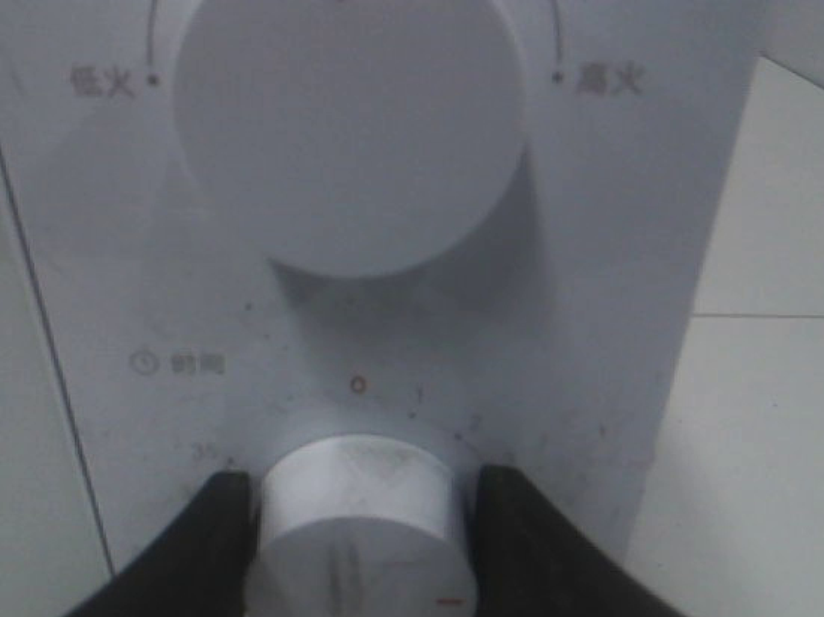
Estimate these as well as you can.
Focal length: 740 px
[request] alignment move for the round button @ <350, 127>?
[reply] Left 0.2 cm; up 6.4 cm.
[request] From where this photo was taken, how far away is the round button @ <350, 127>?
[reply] Approx. 7.5 cm.
